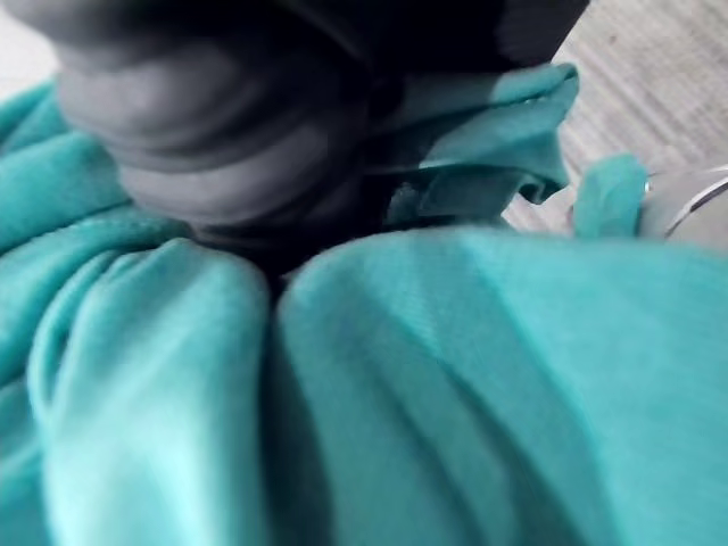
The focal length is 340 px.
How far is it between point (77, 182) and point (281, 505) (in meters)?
0.07

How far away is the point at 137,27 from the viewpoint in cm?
3.6

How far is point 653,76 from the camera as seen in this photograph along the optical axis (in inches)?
23.98

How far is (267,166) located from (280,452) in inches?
1.86

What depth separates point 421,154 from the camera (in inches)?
2.80

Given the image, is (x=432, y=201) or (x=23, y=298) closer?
(x=23, y=298)

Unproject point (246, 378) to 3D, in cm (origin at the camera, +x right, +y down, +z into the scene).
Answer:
(-1.5, 1.3, 4.7)

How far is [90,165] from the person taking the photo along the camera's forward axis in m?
0.07

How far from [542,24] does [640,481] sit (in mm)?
77

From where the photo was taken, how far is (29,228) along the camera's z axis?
6.8cm

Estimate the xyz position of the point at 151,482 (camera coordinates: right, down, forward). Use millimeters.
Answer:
(-25, 25, 43)

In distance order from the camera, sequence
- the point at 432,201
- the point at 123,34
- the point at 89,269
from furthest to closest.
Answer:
the point at 432,201 → the point at 89,269 → the point at 123,34

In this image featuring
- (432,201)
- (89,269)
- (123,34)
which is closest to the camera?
(123,34)

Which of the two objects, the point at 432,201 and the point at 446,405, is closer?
the point at 446,405

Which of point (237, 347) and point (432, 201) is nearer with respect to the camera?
point (237, 347)

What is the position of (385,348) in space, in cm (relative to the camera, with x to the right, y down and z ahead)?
(0.5, 1.0, 5.2)

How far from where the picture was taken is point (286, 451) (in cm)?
4.5

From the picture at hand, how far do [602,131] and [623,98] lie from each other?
7.1 cm

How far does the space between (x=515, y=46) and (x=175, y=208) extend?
0.233 ft

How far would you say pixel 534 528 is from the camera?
42 millimetres

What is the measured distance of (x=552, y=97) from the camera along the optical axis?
7.2cm

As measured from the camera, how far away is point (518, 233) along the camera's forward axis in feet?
0.20
